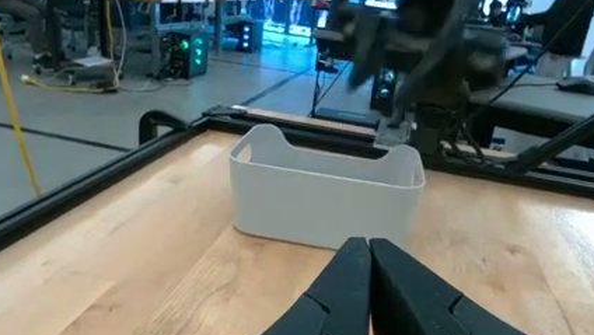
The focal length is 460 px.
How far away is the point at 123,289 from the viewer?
375 mm

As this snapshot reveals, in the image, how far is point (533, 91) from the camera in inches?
43.69

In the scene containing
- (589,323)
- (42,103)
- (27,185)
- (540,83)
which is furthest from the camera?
(42,103)

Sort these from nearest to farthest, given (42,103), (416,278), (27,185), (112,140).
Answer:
(416,278)
(27,185)
(112,140)
(42,103)

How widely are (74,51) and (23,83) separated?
1.931 ft

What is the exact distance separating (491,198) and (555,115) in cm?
42.8

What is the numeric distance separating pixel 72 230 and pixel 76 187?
69mm

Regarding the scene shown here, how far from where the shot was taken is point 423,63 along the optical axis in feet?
1.37

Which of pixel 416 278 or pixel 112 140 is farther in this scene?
pixel 112 140

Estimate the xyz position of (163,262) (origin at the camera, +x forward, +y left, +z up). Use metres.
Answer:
(0.412, 0.119, -0.085)

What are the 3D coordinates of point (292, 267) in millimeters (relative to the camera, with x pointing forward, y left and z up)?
(426, 4, -93)

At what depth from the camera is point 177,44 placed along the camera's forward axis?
4354 millimetres

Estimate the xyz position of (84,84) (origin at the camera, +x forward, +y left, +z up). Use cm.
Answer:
(404.8, 183.6, 71.8)

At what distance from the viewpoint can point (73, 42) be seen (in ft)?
14.20

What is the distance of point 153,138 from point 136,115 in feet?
9.73

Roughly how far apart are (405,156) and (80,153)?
2645mm

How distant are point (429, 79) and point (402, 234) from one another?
15.1cm

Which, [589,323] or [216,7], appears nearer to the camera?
[589,323]

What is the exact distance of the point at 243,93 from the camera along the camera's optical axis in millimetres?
4123

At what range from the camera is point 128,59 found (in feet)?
14.75

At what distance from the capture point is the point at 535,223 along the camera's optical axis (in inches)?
22.02

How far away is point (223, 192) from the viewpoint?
22.02 inches

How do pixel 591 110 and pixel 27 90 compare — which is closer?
pixel 591 110
